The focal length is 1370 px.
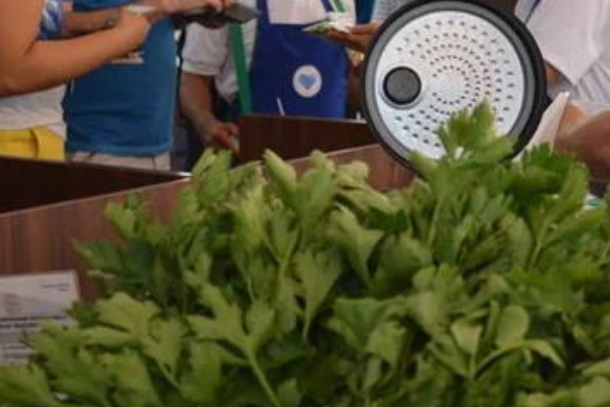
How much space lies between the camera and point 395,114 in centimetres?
147

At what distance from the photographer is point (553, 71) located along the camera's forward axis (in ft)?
8.80

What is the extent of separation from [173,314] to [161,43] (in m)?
2.04

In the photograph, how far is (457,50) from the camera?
4.78 ft

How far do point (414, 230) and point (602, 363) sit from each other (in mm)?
169

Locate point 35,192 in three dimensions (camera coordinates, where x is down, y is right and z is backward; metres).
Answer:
(-0.02, -0.44, -2.27)

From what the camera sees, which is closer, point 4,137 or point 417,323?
point 417,323

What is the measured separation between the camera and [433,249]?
2.86 feet

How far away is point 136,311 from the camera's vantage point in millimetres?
868

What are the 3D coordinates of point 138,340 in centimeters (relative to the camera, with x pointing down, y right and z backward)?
(8, -10, -85)

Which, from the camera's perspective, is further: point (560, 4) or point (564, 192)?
point (560, 4)

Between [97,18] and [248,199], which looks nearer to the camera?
[248,199]

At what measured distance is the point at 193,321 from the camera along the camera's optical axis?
33.4 inches

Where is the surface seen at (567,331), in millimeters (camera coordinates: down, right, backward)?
(78, 160, -831)

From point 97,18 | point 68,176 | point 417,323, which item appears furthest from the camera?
point 97,18

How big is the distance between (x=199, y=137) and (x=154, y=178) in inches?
69.7

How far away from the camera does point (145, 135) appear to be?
113 inches

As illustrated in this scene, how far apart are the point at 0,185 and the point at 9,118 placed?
0.17 metres

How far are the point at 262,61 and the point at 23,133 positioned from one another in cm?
127

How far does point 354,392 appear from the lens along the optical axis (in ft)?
2.67

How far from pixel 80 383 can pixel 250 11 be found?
2.09 m

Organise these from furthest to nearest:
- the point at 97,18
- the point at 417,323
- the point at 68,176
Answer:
the point at 97,18, the point at 68,176, the point at 417,323

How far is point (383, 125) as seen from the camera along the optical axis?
1.46 m
